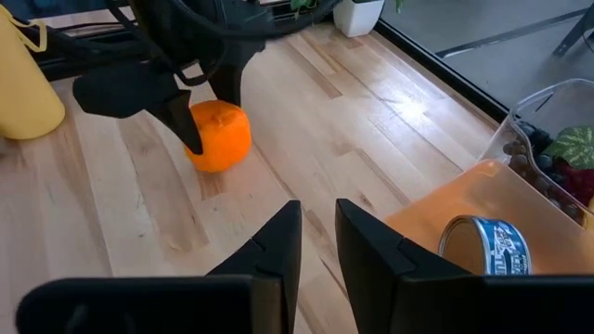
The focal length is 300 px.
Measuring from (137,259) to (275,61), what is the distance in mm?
359

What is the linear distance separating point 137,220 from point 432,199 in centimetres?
30.3

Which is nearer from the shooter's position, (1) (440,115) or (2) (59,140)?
(2) (59,140)

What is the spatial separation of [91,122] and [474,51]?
2.691 meters

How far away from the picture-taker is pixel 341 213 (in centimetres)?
10.1

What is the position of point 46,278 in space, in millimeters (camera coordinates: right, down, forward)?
(-217, 101, 261)

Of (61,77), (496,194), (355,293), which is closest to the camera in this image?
(355,293)

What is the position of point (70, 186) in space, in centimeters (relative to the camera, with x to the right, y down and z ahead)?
(-24.1, 2.4, 32.0)

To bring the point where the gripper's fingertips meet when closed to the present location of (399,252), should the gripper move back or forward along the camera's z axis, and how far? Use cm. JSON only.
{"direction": "back", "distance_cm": 4.1}

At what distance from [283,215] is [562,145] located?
0.397 m

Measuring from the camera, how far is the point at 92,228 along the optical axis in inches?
11.55

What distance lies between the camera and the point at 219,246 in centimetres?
29.5

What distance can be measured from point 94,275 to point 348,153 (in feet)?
0.978

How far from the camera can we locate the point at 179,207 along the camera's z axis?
317mm

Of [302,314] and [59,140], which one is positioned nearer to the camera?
[302,314]

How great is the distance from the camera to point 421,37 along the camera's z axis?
7.907 ft

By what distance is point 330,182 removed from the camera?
1.170ft

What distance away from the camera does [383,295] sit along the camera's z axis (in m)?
0.069

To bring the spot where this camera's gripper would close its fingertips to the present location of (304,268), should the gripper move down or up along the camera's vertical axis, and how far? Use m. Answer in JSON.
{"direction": "down", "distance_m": 0.082}

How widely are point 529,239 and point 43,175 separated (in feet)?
1.725

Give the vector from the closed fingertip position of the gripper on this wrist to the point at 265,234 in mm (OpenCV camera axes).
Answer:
(-18, 0, -31)

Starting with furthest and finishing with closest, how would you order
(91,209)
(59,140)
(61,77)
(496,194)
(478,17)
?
1. (478,17)
2. (61,77)
3. (59,140)
4. (496,194)
5. (91,209)

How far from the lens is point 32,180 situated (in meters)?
0.319

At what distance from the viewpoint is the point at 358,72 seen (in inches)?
19.79

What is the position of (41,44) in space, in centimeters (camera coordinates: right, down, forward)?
(-29.3, -13.8, 34.4)

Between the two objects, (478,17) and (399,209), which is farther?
(478,17)

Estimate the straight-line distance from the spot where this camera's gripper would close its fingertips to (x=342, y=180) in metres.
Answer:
0.256
